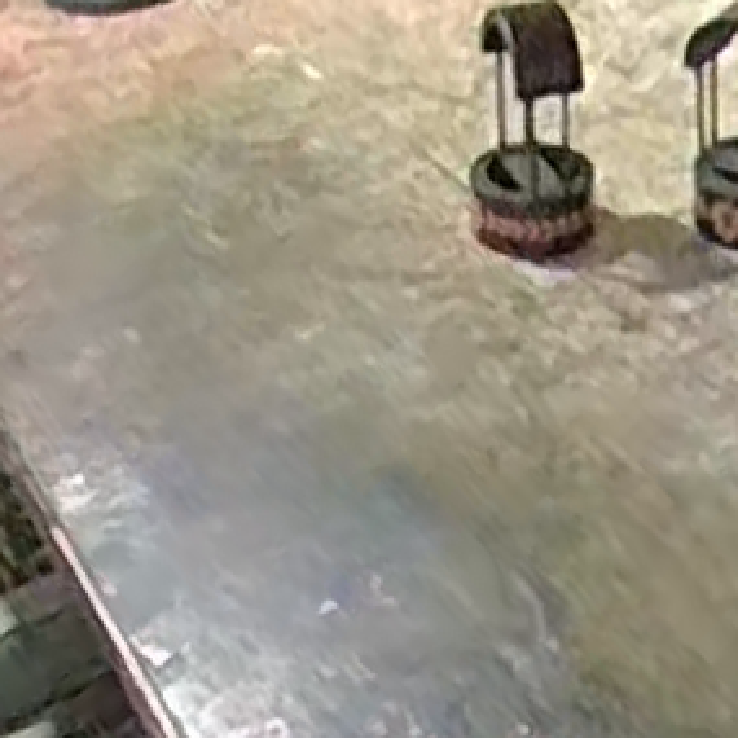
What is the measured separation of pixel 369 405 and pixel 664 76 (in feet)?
1.197

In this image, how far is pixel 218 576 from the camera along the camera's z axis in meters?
0.720

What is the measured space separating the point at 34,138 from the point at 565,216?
13.71 inches

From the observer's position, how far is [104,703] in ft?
3.793

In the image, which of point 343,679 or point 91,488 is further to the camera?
point 91,488

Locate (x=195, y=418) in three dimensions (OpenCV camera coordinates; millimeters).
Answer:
(-82, 23, 818)

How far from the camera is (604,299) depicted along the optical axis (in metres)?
0.862

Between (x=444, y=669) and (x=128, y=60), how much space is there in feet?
1.991

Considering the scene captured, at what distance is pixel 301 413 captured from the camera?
80.7 centimetres

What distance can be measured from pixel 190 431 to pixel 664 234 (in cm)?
27.6

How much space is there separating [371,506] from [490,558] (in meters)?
0.062

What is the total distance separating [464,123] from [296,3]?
21.6 cm

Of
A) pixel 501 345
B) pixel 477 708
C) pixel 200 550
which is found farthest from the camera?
pixel 501 345

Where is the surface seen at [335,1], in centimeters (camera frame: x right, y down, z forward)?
(-2.3, -25.0, 118.7)

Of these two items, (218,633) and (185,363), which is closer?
(218,633)

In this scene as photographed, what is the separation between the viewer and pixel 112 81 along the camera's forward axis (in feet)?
3.644

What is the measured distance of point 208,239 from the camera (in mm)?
911

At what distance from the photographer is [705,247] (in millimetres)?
892

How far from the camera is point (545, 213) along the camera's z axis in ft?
2.912

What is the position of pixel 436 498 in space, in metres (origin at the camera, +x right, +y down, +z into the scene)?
(0.028, 0.055, 0.735)

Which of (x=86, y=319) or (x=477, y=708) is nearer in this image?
(x=477, y=708)

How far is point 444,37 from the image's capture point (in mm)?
1108

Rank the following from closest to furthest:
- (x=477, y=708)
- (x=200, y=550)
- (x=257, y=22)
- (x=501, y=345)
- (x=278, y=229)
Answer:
(x=477, y=708), (x=200, y=550), (x=501, y=345), (x=278, y=229), (x=257, y=22)
